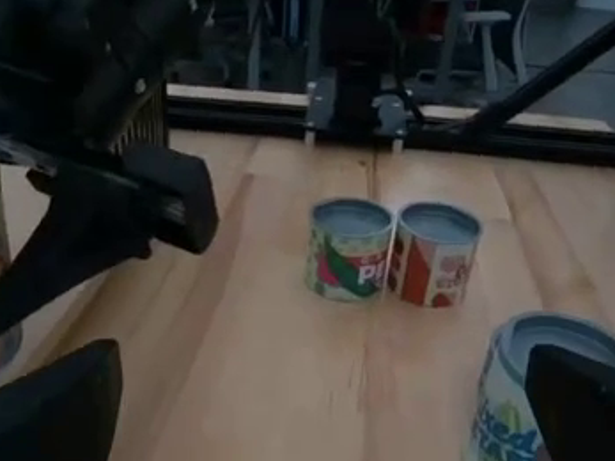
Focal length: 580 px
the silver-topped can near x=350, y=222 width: 5.7 cm
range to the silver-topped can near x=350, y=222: 44.1 cm
